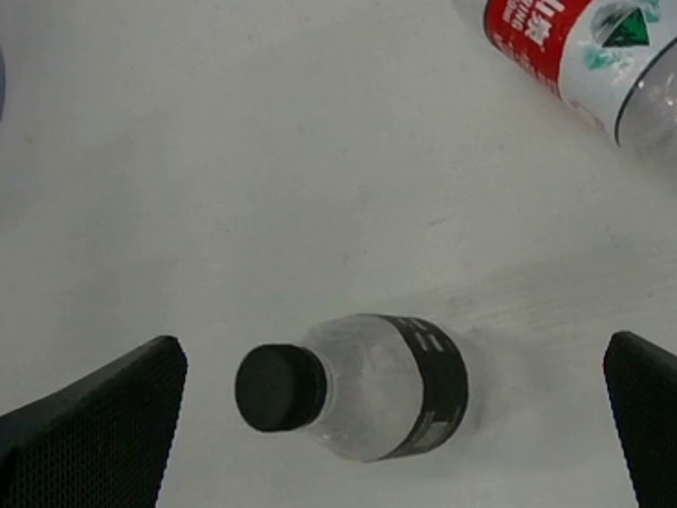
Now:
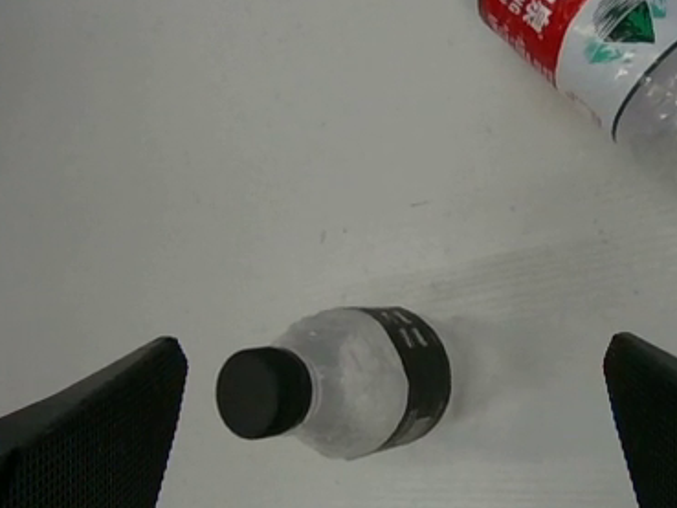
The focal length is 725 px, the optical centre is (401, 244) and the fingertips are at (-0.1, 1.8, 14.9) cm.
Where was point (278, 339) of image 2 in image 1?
[296, 340]
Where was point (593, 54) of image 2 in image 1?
[592, 60]
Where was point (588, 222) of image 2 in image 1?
[599, 230]
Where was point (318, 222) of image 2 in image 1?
[340, 245]
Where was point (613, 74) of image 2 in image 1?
[612, 78]
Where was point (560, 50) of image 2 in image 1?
[561, 60]
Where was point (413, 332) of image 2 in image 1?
[429, 338]
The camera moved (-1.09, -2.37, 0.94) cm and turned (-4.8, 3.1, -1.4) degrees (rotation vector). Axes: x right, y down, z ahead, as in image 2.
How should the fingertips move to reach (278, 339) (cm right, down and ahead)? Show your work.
Match in image 1: (296, 340)
Lens distortion: small
Without the rotation = (296, 340) rotated by (4.8, -3.1, 1.4) degrees = (255, 276)
Shift in y = 276 − 339 = -63 px
Pixels from centre = 276 − 244 = 32 px
Depth = (focal length × move down − pixels from centre × move ahead) ÷ shift = (725 × (-2.37) − 32 × 0.94) ÷ (-63) = (-1718.25 − 30.08) ÷ (-63) = -1748.33 ÷ (-63) = 27.8 cm
Right of the camera = (x − centre x) × depth ÷ focal length = (278 − 401) × 27.8 ÷ 725 = -4.7 cm
Down from the camera = (y − centre y) × depth ÷ focal length = (339 − 244) × 27.8 ÷ 725 = 3.6 cm
Offset = (right, down, depth) − fingertips = (-4.7, 3.6, 27.8) − (-0.1, 1.8, 14.9) = (-4.6, 1.8, 12.9) cm
Between the fingers? no
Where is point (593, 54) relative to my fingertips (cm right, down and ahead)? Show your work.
Match in image 1: (592, 60)
Lens distortion: small
Without the rotation = (592, 60) rotated by (4.8, -3.1, 1.4) degrees = (560, 1)
Shift in y = 1 − 54 = -53 px
Pixels from centre = 1 − 244 = -243 px
Depth = (focal length × move down − pixels from centre × move ahead) ÷ shift = (725 × (-2.37) − (-243) × 0.94) ÷ (-53) = (-1718.25 − (-228.42)) ÷ (-53) = -1489.83 ÷ (-53) = 28.1 cm
Right of the camera = (x − centre x) × depth ÷ focal length = (593 − 401) × 28.1 ÷ 725 = 7.4 cm
Down from the camera = (y − centre y) × depth ÷ focal length = (54 − 244) × 28.1 ÷ 725 = -7.4 cm
Offset = (right, down, depth) − fingertips = (7.4, -7.4, 28.1) − (-0.1, 1.8, 14.9) = (7.5, -9.2, 13.2) cm
Between the fingers? no
